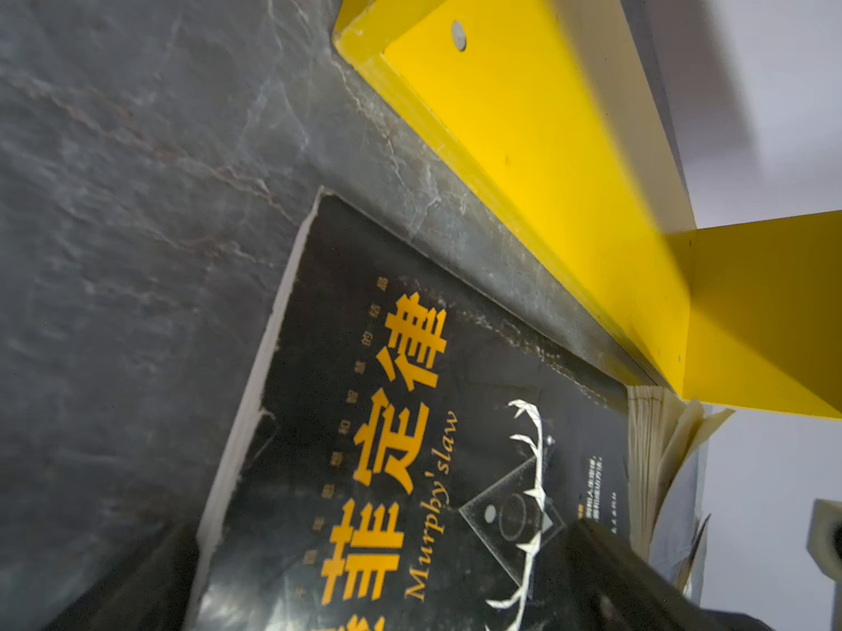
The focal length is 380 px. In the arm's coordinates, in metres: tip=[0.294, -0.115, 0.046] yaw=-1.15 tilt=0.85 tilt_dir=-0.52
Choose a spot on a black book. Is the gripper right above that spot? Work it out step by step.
Black book: pixel (428, 439)
Where the gripper would land: (340, 529)
Error right in the picture ≈ 0.034 m
Error up in the picture ≈ 0.018 m
Picture right, in the arm's axes = (cos(yaw), sin(yaw)) = (cos(-1.15), sin(-1.15)) = (0.408, -0.913)
Picture up, in the arm's axes = (-sin(yaw), cos(yaw)) = (0.913, 0.408)
Move = error right · picture right + error up · picture up = 0.034 · (0.408, -0.913) + 0.018 · (0.913, 0.408) = (0.030, -0.024) m
Target = tip + move = (0.294, -0.115) + (0.030, -0.024) = (0.324, -0.139) m
Distance to move = √(0.030² + (-0.024)²) = 0.038 m
Lined up (within 0.02 m)? 0.038 ≥ 0.02, so no
